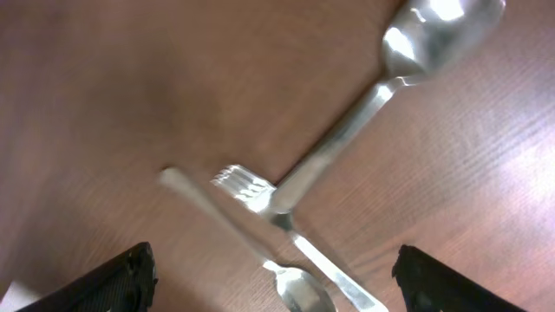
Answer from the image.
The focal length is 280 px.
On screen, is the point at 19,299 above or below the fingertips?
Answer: below
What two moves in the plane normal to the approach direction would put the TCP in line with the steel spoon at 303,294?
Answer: right 0.025 m, down 0.145 m
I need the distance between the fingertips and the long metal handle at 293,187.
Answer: 0.129 m
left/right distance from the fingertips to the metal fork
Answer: left 0.019 m
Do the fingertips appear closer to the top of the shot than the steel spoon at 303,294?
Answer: yes
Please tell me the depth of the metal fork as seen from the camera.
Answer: 0.229 m
